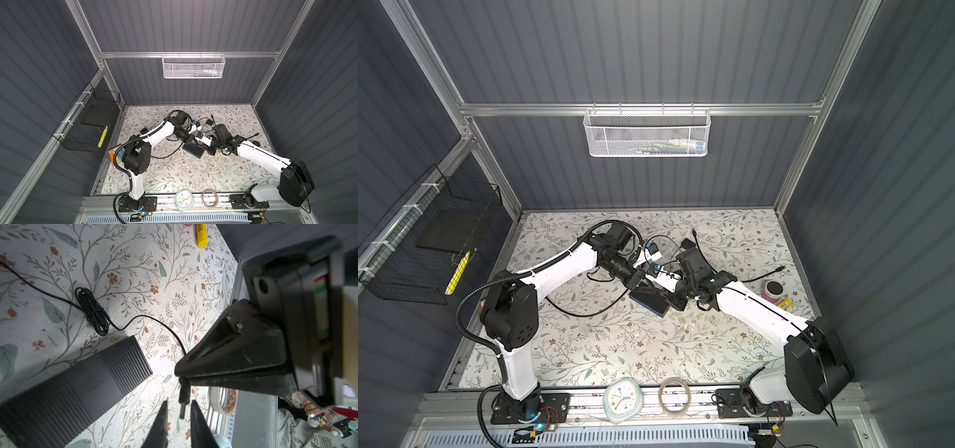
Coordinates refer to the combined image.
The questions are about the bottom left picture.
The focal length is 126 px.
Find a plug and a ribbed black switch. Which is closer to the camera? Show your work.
Plug: pixel (183, 394), depth ≈ 9.1 cm
Ribbed black switch: pixel (77, 385), depth ≈ 14.1 cm
Compare the depths: 9.1 < 14.1
Closer to the camera: plug
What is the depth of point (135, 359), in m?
0.185
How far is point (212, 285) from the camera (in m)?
0.389
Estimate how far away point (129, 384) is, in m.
0.177
